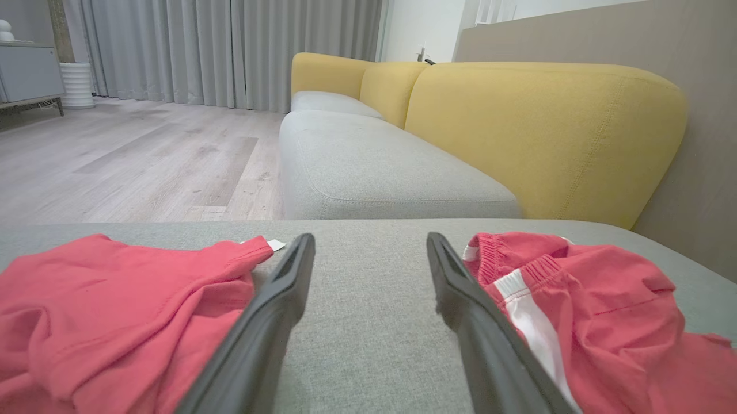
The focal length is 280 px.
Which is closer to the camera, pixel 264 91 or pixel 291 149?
pixel 291 149

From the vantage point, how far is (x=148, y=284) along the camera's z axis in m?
0.175

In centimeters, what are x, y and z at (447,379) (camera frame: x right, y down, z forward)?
(5.2, 10.7, 18.5)

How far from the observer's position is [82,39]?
2.472 metres

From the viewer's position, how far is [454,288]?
8.1 centimetres

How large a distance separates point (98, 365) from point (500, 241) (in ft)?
0.898

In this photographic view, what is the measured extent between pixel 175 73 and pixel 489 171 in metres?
3.412

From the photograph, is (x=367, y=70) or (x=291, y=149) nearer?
(x=291, y=149)

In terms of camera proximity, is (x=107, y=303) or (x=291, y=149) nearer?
(x=107, y=303)

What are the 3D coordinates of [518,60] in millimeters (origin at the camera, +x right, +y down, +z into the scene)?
(652, -696, 1200)

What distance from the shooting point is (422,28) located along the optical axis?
6.799 feet

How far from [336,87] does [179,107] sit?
5.336ft

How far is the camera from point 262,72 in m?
3.074

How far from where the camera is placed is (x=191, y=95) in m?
2.997

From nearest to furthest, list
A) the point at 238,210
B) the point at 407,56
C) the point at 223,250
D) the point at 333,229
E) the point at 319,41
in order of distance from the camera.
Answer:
the point at 223,250 < the point at 333,229 < the point at 238,210 < the point at 407,56 < the point at 319,41

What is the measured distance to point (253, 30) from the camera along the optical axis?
2.877 m

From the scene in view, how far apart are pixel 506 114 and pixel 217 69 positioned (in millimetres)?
3200

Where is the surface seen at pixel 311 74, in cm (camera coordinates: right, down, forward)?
(-51.1, -129.5, 248.6)

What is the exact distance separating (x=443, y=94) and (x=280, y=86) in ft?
8.433

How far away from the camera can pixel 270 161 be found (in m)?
1.674

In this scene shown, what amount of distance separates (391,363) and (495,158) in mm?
830

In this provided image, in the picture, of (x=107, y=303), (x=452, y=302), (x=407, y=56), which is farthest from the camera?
(x=407, y=56)

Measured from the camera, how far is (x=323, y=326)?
21.0 centimetres
